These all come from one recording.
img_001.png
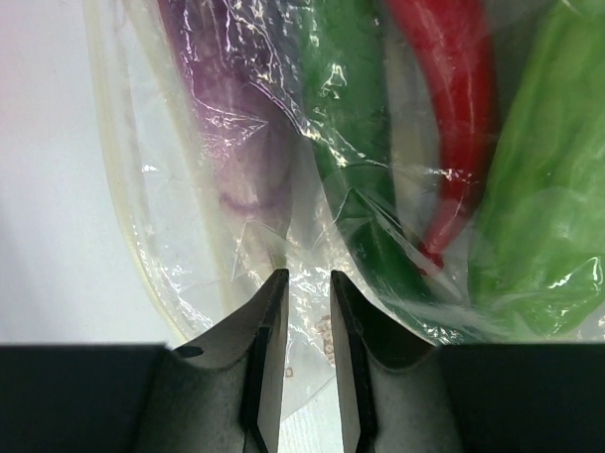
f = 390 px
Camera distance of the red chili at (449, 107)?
About 11.7 cm.

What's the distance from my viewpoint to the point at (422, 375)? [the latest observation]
Approximately 4.2 cm.

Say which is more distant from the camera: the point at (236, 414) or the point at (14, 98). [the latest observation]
The point at (14, 98), it's more distant.

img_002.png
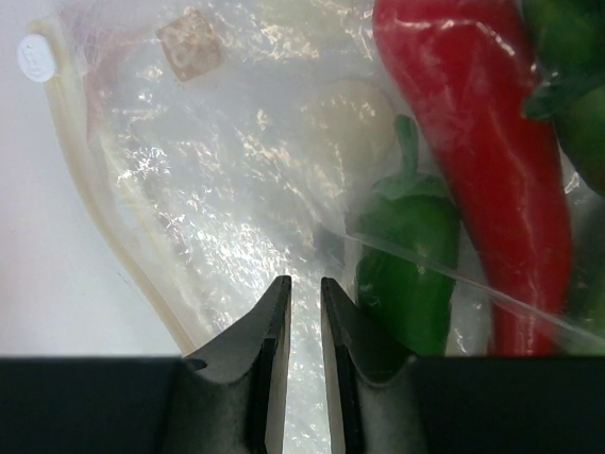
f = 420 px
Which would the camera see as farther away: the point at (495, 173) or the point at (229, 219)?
The more distant is the point at (229, 219).

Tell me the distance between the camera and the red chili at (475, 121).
I'd say 9.4 cm.

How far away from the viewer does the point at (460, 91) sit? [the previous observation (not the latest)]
The camera is 11.5 cm from the point at (460, 91).

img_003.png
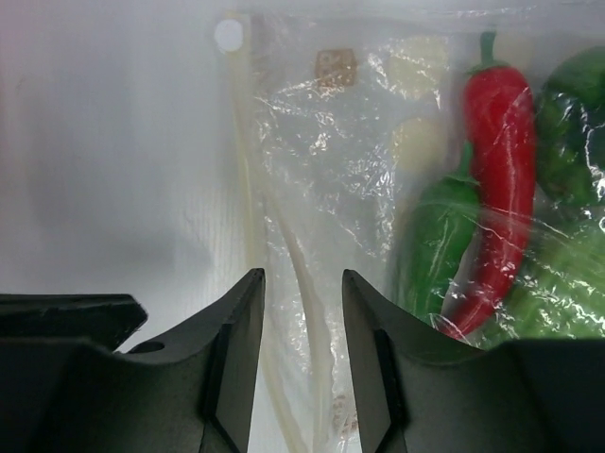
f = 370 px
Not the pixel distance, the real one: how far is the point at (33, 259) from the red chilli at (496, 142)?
27.2 cm or so.

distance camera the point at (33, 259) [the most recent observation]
About 22.7 cm from the camera.

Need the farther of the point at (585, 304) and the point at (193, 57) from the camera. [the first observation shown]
The point at (193, 57) is deeper.

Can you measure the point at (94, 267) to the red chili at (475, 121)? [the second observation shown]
Looks like 18.7 cm.

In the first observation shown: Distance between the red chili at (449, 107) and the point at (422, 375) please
Roughly 9.7 cm in a straight line.

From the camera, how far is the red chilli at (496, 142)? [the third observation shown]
17.5 cm.

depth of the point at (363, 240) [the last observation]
Estimated at 21.3 cm.

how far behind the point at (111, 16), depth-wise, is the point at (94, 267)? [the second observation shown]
Around 5.5 cm, I think.

